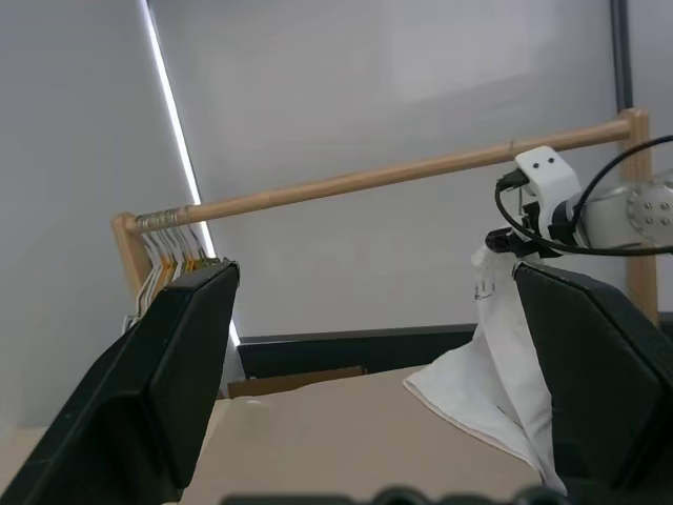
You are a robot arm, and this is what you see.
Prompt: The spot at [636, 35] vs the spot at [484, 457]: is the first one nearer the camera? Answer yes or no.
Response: No.

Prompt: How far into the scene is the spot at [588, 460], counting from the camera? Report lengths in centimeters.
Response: Somewhere near 7.6 centimetres.

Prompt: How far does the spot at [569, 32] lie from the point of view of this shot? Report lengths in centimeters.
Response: It's about 91.3 centimetres away.

